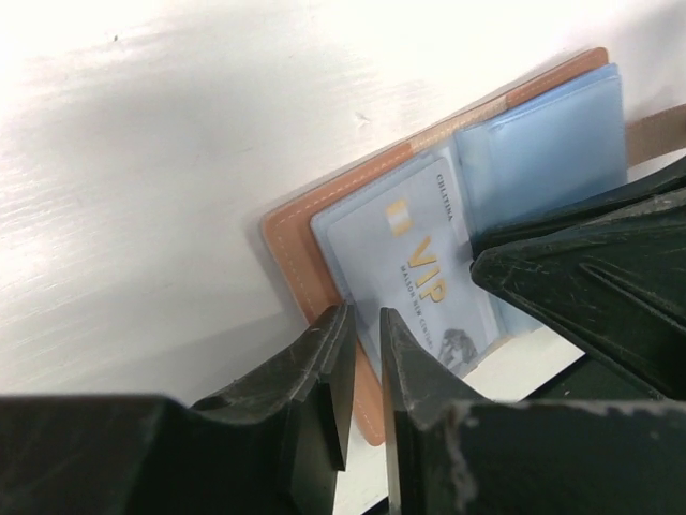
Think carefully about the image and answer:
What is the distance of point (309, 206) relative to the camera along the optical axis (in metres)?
0.146

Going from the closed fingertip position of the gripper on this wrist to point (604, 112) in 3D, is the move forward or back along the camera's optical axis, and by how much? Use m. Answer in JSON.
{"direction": "forward", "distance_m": 0.031}

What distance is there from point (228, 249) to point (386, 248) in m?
0.052

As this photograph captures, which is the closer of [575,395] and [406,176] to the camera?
[406,176]

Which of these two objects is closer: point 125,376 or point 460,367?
point 125,376

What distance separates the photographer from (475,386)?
0.209 meters

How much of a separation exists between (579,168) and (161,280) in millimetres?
161

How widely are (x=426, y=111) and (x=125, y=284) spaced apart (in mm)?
109

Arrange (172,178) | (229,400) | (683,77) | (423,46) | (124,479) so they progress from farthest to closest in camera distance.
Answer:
1. (683,77)
2. (423,46)
3. (172,178)
4. (229,400)
5. (124,479)

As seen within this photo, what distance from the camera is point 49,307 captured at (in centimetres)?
12.6

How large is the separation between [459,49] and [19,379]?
0.165 meters

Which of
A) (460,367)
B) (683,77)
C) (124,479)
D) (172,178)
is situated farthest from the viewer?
(683,77)

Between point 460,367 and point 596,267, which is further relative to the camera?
point 460,367

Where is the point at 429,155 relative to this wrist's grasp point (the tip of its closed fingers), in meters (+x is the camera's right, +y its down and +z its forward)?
(0.022, -0.054, 0.010)

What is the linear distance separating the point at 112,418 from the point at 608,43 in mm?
226

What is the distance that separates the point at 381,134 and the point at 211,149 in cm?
5.4

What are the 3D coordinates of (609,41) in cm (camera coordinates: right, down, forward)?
(11.4, -9.2, 18.9)

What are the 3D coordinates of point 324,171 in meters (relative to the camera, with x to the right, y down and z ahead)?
(-0.006, -0.027, 0.149)

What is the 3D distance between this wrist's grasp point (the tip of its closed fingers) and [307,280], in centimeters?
2.2

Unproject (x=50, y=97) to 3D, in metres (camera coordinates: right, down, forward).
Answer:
(-0.068, -0.038, 0.114)

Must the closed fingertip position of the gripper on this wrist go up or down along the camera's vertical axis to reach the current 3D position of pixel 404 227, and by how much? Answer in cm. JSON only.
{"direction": "up", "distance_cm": 2.8}

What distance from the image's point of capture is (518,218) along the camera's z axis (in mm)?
178

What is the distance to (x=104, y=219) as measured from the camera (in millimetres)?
126

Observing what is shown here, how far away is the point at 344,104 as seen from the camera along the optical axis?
14.6cm

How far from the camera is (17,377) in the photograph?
5.00 inches

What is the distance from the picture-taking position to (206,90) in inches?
5.04

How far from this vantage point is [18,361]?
0.414 ft
